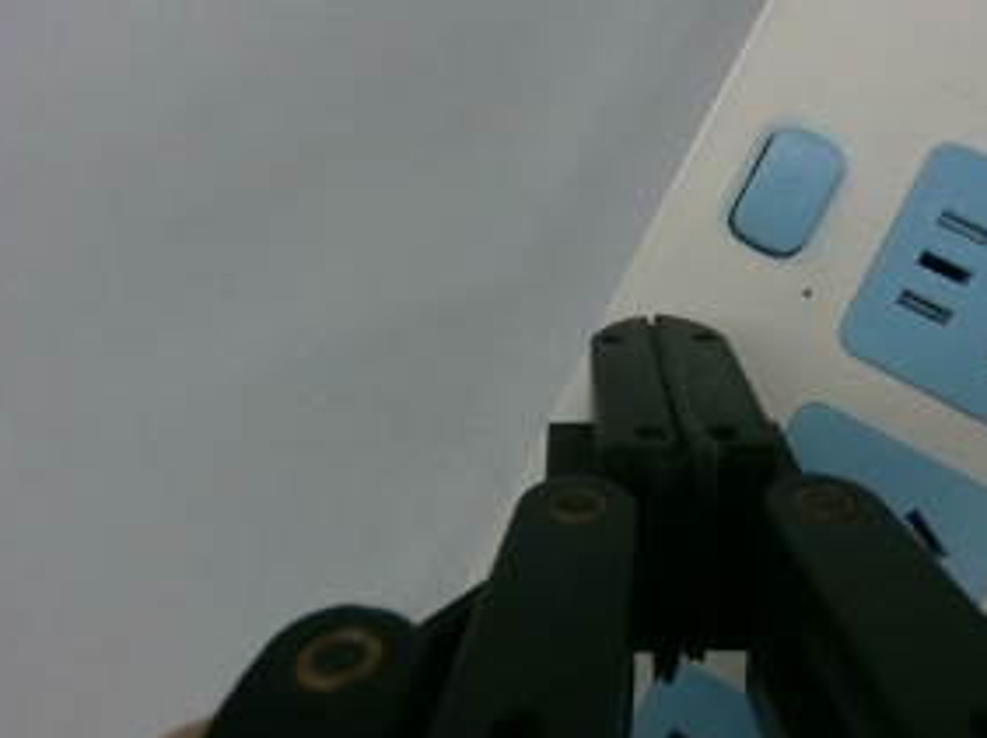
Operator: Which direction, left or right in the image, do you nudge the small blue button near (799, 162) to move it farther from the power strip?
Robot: Left.
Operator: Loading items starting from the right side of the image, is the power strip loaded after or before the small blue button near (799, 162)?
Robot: Before.
